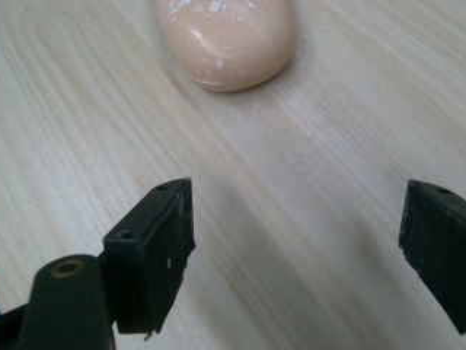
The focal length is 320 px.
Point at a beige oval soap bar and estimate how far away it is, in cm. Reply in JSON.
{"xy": [230, 37], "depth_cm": 12.1}
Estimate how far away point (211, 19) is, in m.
0.123
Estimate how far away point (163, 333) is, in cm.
11.7
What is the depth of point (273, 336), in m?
0.116
